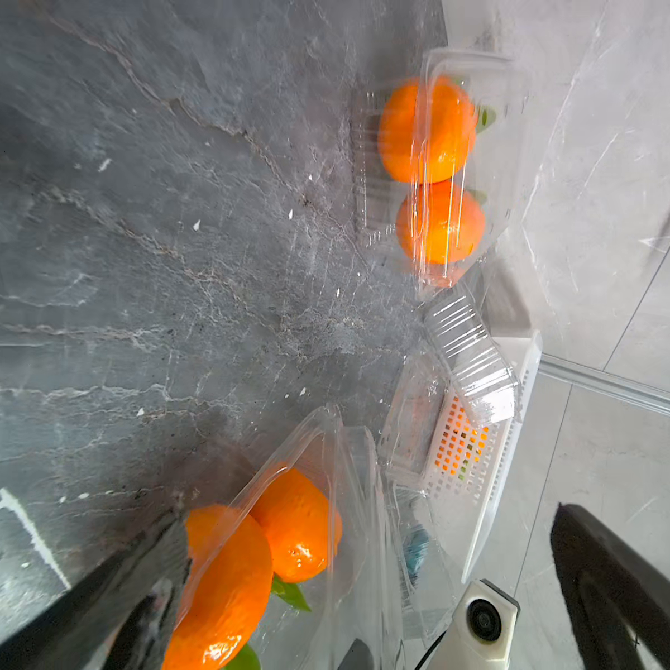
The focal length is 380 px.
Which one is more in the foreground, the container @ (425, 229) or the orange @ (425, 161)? orange
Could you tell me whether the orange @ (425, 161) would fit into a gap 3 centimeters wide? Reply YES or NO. NO
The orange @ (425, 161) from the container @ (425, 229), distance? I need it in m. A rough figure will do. 0.04
